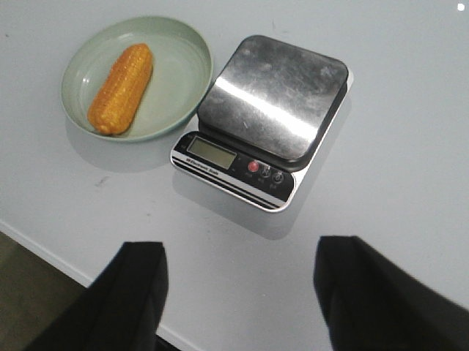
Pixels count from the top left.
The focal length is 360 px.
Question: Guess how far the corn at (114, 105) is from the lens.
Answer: It's 41.8 cm away.

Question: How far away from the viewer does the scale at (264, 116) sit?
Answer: 39.5 cm from the camera.

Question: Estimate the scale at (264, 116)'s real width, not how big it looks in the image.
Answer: 14.2 cm wide.

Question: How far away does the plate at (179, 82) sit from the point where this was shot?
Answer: I'd estimate 47.3 cm.

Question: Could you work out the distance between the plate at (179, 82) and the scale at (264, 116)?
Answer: It's about 14.1 cm.

